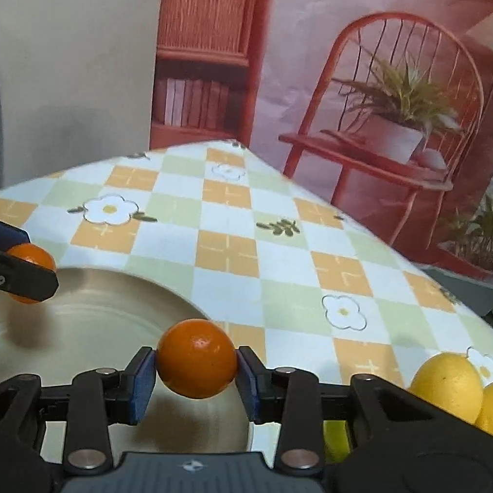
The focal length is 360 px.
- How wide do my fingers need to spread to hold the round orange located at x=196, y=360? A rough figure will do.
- I'd estimate 0.03 m.
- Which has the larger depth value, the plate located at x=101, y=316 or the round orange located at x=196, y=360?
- I think the plate.
